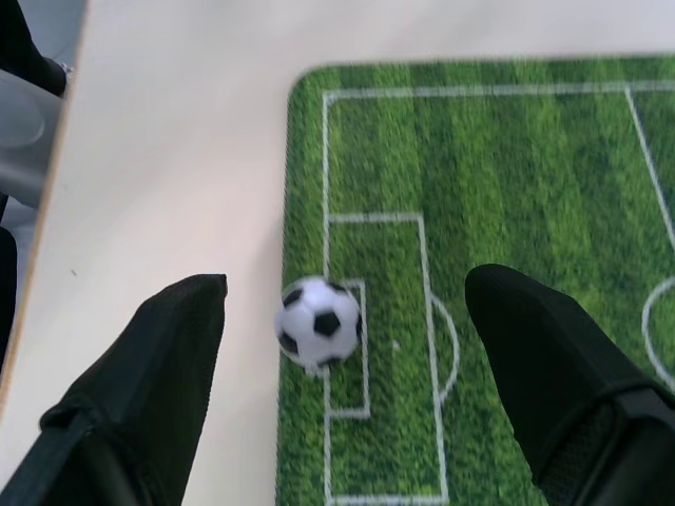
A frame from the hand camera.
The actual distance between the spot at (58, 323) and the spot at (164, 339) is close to 3.6 inches.
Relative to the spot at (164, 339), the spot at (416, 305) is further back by 2.5 inches.
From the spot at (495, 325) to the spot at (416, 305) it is 1.8 inches.
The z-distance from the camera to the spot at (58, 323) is 5.3 inches.
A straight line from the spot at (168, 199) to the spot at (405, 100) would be 3.7 inches long.
